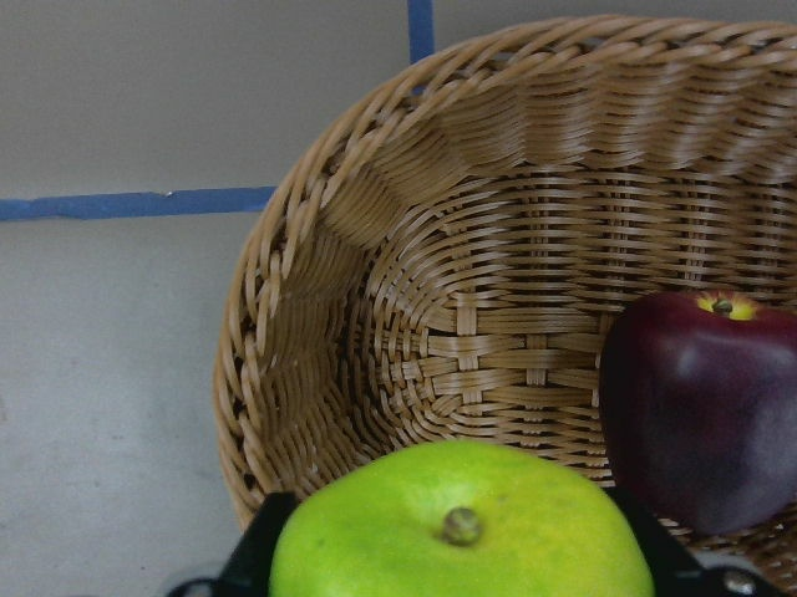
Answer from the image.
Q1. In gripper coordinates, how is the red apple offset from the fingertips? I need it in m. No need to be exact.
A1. Right by 0.09 m, up by 0.02 m and forward by 0.05 m

